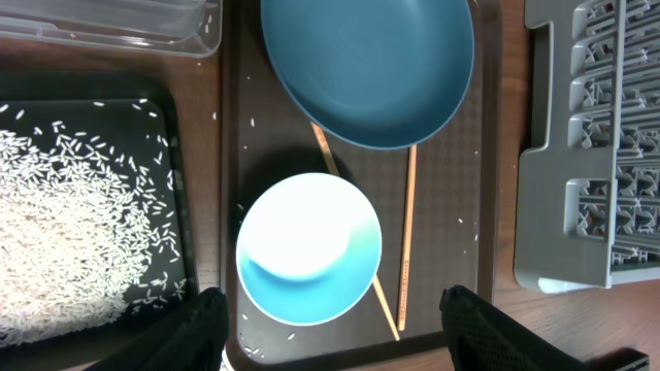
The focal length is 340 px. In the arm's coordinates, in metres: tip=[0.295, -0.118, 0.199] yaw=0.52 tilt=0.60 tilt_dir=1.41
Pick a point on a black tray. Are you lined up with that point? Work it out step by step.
Black tray: at (56, 96)
Where the gripper would land, going straight down: (240, 230)
Gap right in the picture ≈ -0.122 m
Gap up in the picture ≈ 0.095 m
Picture right, in the arm's axes = (cos(yaw), sin(yaw)) = (cos(0.52), sin(0.52)) = (0.868, 0.497)
Picture up, in the arm's axes = (-sin(yaw), cos(yaw)) = (-0.497, 0.868)
Move = gap right × picture right + gap up × picture up = -0.122 × (0.868, 0.497) + 0.095 × (-0.497, 0.868) = (-0.153, 0.022) m
New position = tip + move = (0.295, -0.118) + (-0.153, 0.022) = (0.142, -0.096) m
Length of the move = √((-0.153)² + 0.022²) = 0.155 m
Lined up (within 0.02 m)? 0.155 ≥ 0.02, so no
